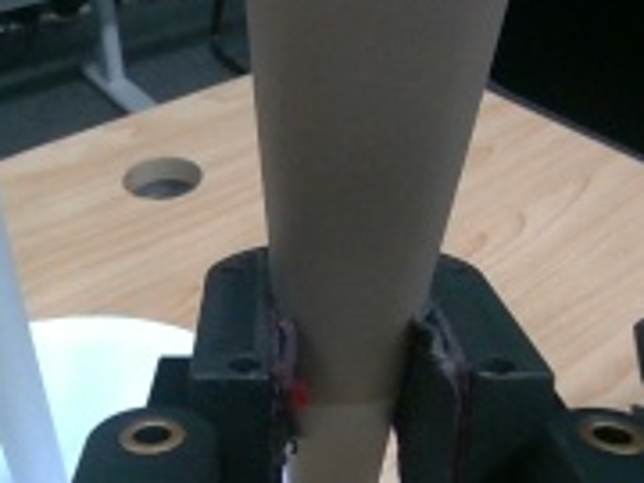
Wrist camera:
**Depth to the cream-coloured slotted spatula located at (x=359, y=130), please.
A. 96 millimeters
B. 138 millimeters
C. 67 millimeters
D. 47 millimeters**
C

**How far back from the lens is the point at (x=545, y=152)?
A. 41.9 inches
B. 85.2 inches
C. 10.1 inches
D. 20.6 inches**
D

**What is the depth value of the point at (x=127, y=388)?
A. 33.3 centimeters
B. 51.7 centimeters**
A

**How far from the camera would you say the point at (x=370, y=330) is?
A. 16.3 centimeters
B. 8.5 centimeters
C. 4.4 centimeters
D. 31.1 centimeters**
B

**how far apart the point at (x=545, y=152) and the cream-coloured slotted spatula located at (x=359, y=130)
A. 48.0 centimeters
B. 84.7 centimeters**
A

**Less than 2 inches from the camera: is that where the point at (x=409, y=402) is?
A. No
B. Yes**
A

